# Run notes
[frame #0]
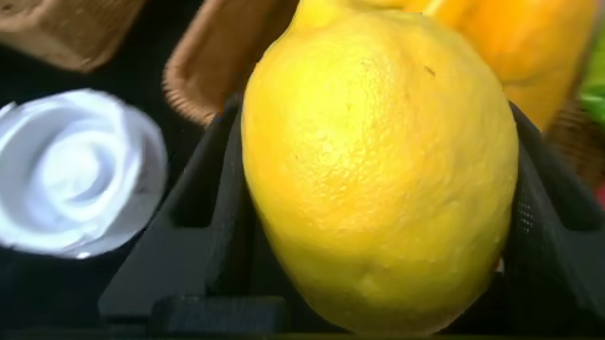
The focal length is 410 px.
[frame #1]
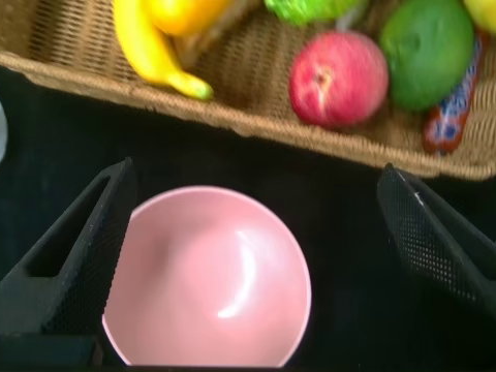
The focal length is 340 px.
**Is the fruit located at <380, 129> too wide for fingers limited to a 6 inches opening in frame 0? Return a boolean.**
false

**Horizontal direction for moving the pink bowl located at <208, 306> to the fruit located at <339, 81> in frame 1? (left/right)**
right

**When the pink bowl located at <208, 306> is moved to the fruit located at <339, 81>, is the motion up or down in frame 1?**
up

